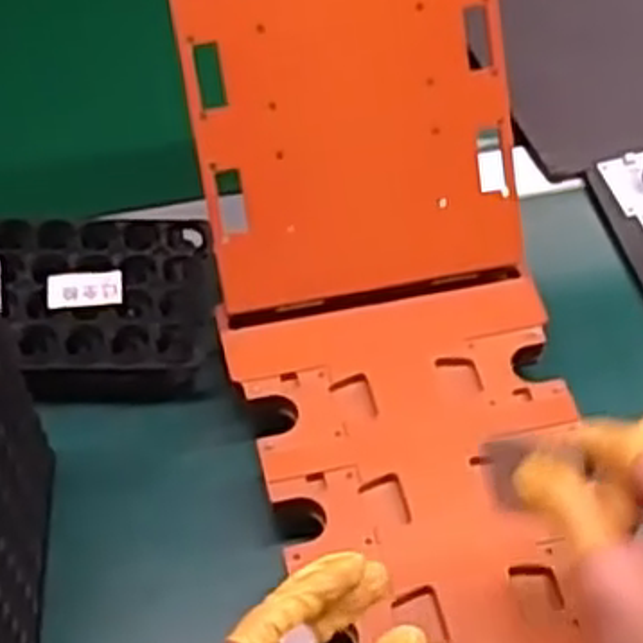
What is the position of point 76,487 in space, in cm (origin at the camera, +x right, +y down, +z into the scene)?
(-12.3, 8.4, 55.6)

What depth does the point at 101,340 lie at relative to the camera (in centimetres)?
57.4

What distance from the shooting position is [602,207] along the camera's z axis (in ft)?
2.205

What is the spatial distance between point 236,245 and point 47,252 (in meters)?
0.113

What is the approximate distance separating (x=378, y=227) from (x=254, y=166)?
0.070 m

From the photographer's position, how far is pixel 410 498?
1.707 ft

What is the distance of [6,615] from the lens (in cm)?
46.0

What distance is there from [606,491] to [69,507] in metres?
0.266

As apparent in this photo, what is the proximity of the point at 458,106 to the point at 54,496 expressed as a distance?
280 mm

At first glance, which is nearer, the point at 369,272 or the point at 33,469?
the point at 33,469

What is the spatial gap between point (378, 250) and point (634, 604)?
241mm

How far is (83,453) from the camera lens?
0.567 meters

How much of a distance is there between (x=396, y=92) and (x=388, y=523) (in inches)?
8.34

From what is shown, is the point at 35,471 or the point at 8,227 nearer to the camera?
the point at 35,471

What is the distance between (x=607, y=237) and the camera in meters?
0.660

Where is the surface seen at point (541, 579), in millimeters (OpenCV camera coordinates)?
(100, 117, 493)

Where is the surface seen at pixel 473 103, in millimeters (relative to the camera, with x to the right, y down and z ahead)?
(76, -108, 564)

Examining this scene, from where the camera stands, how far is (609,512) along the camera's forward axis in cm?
43.1

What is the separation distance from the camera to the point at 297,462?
1.738 feet

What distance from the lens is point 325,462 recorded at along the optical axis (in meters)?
0.530
